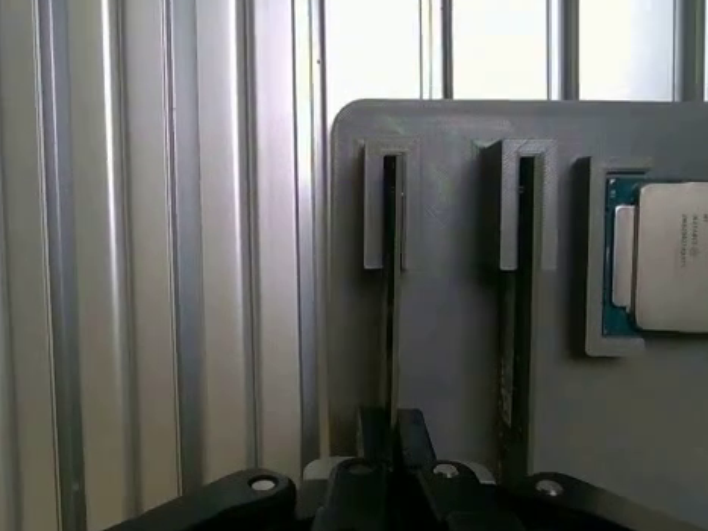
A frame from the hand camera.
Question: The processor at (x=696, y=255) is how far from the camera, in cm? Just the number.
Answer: 17.0

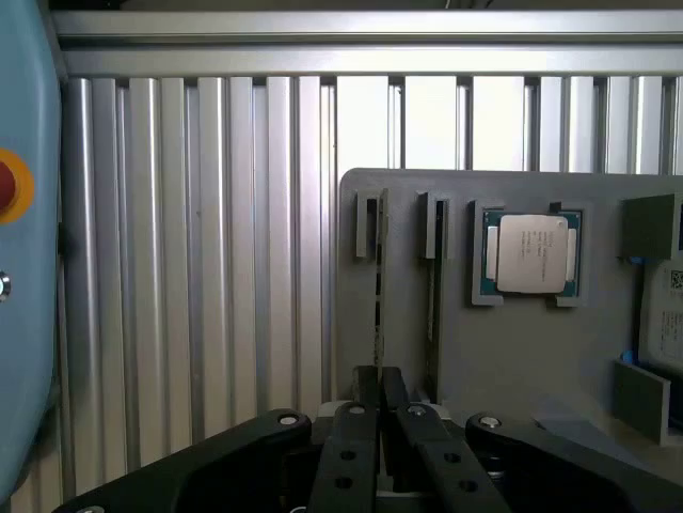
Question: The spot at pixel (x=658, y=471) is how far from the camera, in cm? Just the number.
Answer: 24.7

